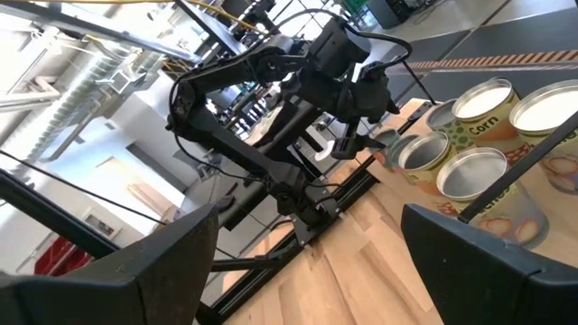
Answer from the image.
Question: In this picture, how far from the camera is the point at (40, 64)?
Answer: around 347 cm

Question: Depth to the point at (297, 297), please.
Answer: around 58 cm

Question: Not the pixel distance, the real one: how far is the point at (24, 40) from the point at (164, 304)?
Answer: around 425 cm

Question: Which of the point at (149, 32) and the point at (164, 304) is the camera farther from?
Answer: the point at (149, 32)

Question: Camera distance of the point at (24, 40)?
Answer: around 306 cm

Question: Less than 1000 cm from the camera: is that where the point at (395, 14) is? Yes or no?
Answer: yes

